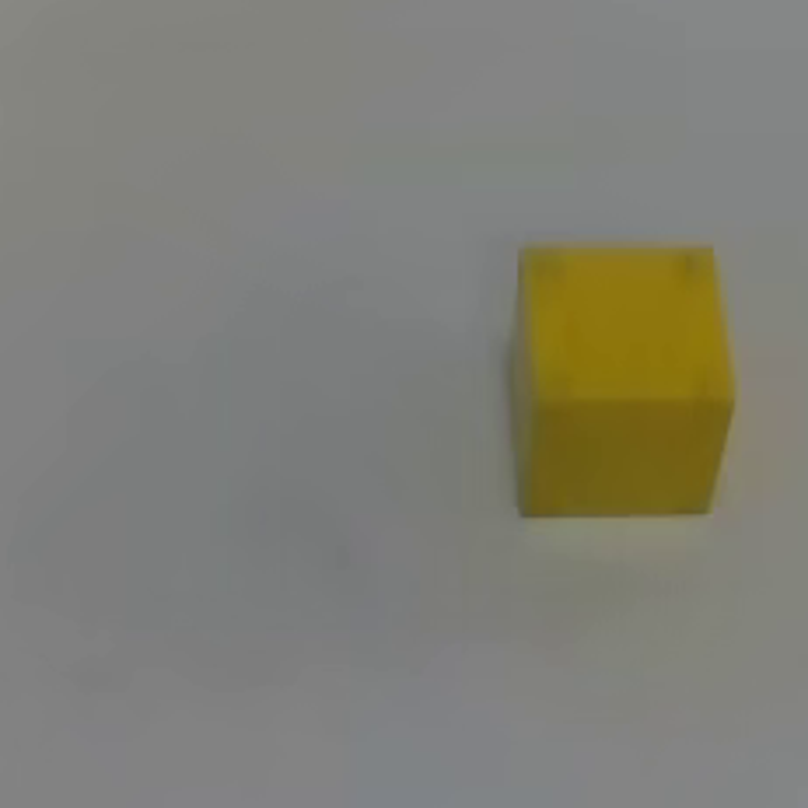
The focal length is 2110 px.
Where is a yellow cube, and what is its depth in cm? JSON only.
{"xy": [624, 383], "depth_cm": 41.2}
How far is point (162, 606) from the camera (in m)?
0.422
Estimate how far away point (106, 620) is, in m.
0.419
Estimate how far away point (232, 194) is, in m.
0.491
